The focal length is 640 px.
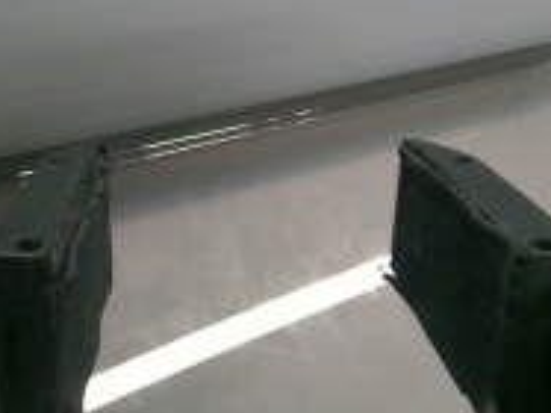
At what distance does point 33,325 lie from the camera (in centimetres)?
6.8

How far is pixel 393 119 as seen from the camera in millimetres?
207

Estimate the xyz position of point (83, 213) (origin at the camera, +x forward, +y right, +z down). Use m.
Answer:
(0.081, -0.025, 0.001)

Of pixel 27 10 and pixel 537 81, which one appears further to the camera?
pixel 537 81

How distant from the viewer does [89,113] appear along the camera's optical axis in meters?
0.151

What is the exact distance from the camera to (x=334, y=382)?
0.154 metres

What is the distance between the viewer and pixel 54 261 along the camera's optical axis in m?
0.067

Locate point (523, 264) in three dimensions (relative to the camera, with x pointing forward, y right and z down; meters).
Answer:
(0.076, 0.027, 0.006)

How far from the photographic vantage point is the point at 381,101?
0.210m

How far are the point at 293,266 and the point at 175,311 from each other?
0.110 feet

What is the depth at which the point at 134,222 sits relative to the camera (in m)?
0.159

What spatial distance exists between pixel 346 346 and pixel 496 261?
0.085m

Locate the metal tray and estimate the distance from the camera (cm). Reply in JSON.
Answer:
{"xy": [343, 207], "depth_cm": 18.2}

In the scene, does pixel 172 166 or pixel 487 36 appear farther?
pixel 487 36

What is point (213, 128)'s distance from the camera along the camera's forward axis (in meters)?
0.180

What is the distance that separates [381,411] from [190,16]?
9.9cm

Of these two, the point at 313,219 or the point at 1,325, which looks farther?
the point at 313,219

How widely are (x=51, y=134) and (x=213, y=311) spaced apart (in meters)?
0.059
